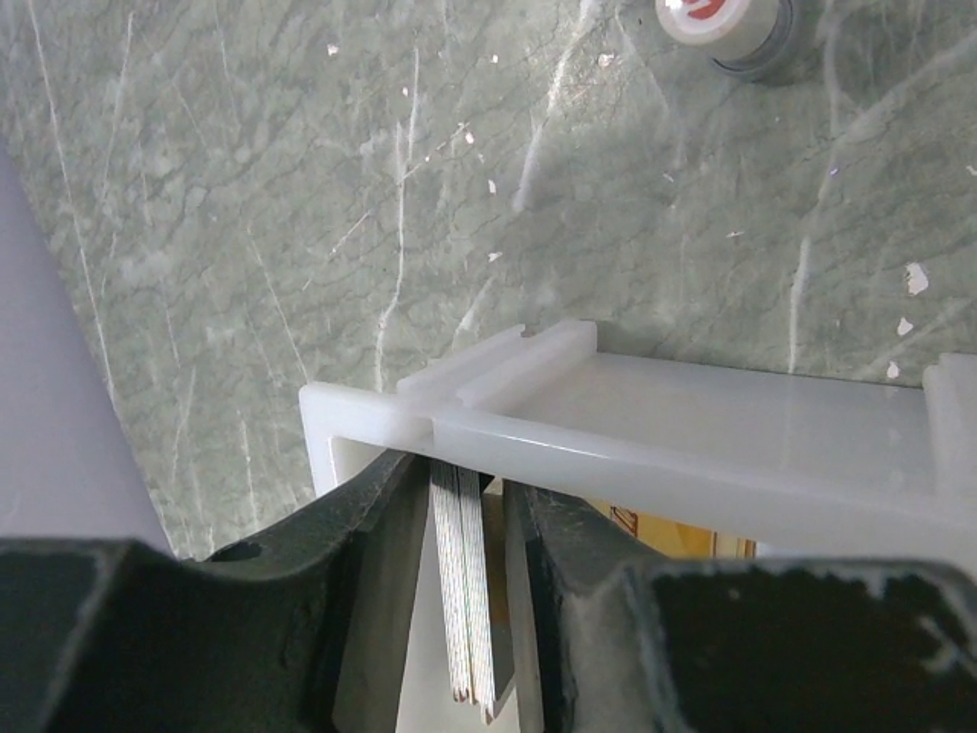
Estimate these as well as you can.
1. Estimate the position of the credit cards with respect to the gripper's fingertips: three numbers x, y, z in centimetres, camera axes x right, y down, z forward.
(-0.8, 3.7, 0.8)
